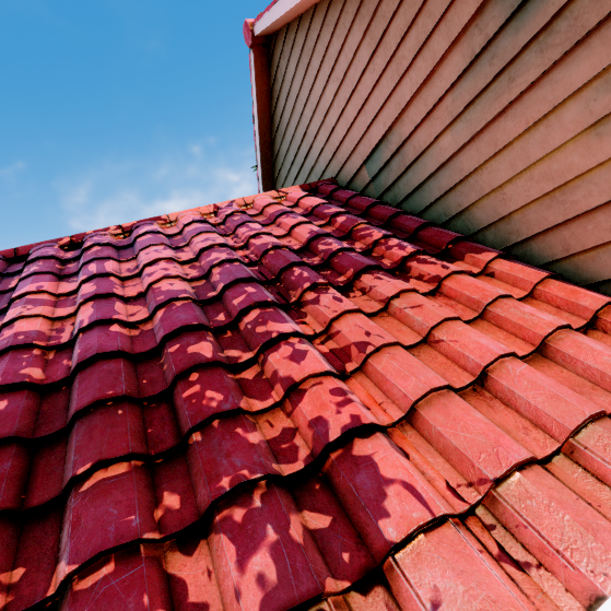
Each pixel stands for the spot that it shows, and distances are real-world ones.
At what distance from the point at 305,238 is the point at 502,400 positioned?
2.34 meters

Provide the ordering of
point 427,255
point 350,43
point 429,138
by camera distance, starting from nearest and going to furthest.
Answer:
point 427,255 < point 429,138 < point 350,43

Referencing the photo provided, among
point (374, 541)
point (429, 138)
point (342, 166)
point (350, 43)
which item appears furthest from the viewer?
point (342, 166)

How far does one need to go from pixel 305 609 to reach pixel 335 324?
5.13 feet

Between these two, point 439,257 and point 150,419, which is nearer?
point 150,419

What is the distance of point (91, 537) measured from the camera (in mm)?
1335

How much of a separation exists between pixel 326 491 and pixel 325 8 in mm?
5235

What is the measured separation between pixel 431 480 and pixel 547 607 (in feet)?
1.66

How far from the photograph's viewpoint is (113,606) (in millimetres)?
1165

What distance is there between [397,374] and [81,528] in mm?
1627

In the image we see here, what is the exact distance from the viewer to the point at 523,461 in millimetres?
1520

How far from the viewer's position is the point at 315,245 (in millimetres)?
3468

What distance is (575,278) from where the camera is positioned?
2.73 m

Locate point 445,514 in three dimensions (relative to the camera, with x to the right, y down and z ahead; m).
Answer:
(0.55, 0.82, 1.37)

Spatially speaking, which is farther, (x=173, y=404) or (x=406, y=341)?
(x=406, y=341)

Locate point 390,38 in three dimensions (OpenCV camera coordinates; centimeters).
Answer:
(85, -268, 358)

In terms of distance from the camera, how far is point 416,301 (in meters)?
2.53

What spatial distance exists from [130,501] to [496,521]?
1518 mm

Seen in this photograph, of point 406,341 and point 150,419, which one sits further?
point 406,341

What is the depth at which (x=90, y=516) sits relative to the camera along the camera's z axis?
4.62ft

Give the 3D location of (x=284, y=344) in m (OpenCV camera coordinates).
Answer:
(-0.14, 0.25, 2.23)

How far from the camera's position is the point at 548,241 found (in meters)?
2.83

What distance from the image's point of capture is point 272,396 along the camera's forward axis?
1980 mm
